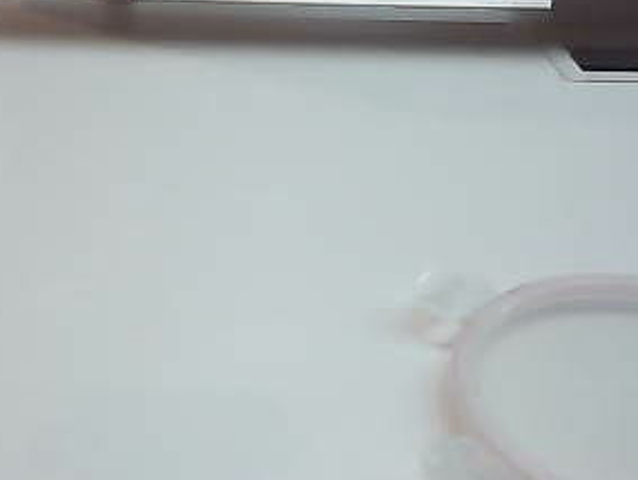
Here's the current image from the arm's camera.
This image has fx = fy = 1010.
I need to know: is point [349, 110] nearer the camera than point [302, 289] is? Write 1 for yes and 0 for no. 0
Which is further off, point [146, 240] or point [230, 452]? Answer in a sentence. Point [146, 240] is more distant.
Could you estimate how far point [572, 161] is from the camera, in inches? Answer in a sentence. It's roughly 21.8 inches from the lens.
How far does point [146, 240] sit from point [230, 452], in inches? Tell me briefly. About 5.9 inches apart.
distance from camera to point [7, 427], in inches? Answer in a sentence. Its depth is about 13.2 inches.
